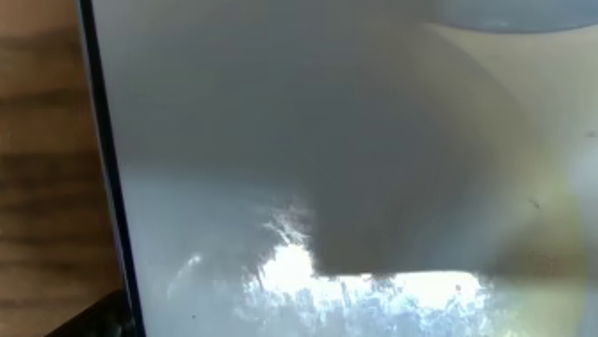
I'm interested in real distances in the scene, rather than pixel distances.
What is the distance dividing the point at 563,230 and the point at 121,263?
0.063 metres

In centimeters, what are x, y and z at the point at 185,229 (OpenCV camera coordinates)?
(-1.5, 0.8, 8.3)

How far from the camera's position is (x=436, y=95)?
0.071 m

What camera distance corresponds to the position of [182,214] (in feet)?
0.270

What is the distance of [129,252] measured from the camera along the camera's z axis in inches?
3.41

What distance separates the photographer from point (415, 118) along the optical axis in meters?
0.072

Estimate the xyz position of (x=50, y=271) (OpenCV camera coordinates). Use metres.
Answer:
(-0.041, 0.017, 0.102)

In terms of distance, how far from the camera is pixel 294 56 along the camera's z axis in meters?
0.070

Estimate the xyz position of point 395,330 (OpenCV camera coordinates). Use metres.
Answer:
(0.015, 0.024, 0.088)

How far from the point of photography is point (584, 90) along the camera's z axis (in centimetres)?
6.9

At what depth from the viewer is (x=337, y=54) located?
0.229 feet

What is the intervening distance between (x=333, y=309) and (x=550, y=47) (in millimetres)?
48

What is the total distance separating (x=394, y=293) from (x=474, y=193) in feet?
0.064

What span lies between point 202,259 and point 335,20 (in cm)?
3.9

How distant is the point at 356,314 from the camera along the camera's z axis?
8.7cm

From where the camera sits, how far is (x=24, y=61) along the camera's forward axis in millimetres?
85
